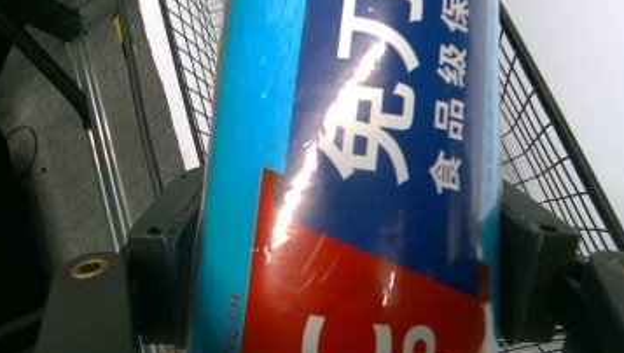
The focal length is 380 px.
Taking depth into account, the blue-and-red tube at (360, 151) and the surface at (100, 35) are 131.9 cm apart.
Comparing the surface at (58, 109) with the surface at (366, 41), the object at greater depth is the surface at (58, 109).
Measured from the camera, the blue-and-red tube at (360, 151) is 6.0 cm away.
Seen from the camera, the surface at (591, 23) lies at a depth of 20.8 cm.
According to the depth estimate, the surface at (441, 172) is 6.3 cm from the camera.
